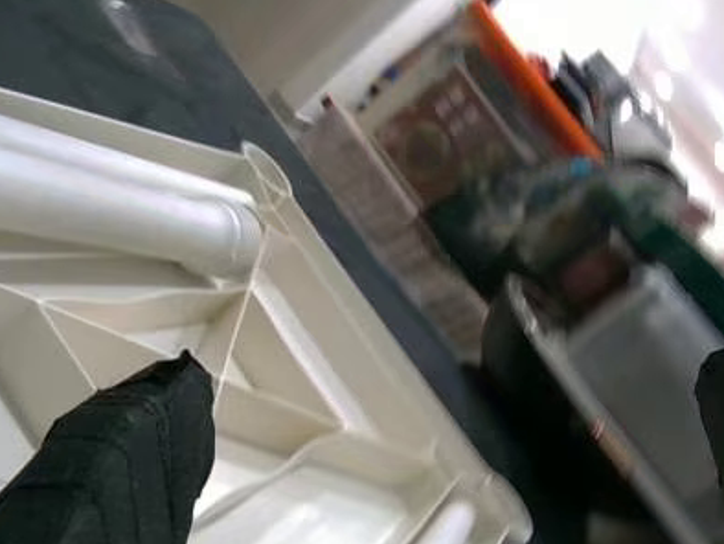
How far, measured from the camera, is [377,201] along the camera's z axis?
3.857ft

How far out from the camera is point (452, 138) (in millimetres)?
1174

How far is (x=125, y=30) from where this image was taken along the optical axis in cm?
67.9

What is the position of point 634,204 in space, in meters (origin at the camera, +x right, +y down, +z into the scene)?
(0.408, -0.099, 1.106)

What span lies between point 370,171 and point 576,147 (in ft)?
1.03

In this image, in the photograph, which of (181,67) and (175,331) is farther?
(181,67)

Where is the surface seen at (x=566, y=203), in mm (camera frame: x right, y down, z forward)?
(309, -102, 1117)

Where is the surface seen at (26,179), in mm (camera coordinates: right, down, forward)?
(-125, -34, 286)

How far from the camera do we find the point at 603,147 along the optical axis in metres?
1.16

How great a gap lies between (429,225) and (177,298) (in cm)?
81.4

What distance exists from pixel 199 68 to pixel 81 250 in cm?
48.1

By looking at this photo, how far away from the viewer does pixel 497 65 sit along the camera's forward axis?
1.16 metres

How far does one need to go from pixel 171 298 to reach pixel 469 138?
0.87m

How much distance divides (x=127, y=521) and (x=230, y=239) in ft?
1.07

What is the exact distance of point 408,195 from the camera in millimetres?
1189

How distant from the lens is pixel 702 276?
785 mm

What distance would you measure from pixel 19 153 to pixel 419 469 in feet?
0.92

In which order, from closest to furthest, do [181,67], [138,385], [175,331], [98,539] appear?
[98,539] < [138,385] < [175,331] < [181,67]

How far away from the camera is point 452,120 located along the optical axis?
3.855 ft

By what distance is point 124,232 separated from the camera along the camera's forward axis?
0.33m

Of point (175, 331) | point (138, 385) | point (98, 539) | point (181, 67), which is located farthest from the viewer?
point (181, 67)

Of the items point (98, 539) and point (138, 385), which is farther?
point (138, 385)
